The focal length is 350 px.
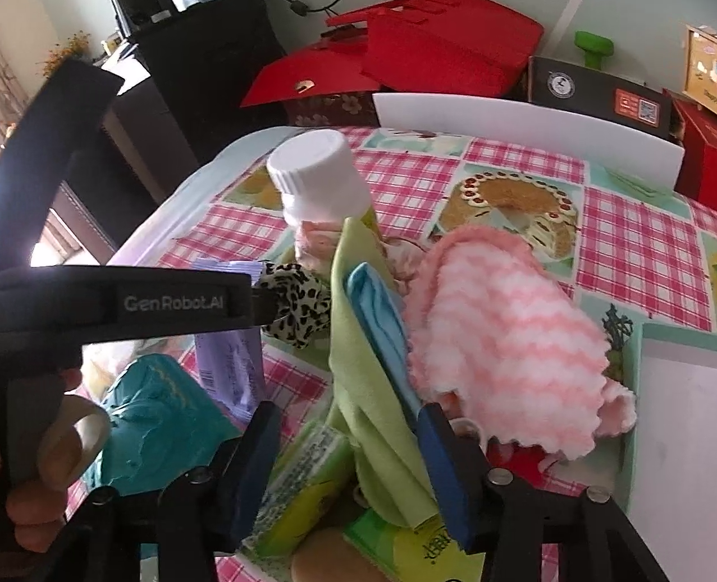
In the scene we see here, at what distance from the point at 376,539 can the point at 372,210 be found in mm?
189

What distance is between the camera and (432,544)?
0.109 m

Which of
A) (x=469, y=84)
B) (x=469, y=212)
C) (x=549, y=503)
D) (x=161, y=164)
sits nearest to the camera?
(x=549, y=503)

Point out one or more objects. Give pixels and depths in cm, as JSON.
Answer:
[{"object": "desk", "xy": [620, 237], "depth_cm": 21.8}, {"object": "green cloth", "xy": [373, 372], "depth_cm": 13.4}]

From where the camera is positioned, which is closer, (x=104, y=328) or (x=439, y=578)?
(x=104, y=328)

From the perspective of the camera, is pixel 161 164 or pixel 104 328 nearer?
pixel 104 328

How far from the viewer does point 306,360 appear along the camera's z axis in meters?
0.218

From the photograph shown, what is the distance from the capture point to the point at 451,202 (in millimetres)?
285

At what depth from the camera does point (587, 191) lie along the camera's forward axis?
0.255 meters

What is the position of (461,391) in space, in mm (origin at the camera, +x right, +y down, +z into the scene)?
(43, 41, 134)

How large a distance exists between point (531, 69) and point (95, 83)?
398 mm

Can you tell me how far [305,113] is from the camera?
65.9 centimetres

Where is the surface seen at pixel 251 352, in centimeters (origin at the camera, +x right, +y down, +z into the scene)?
(-5.9, 3.3, 18.1)

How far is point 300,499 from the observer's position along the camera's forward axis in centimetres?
11.9

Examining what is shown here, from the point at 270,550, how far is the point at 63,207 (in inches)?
34.01

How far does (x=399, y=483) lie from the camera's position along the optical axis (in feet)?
0.382

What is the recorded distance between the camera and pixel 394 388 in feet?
0.448

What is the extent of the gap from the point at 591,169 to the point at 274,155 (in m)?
0.294
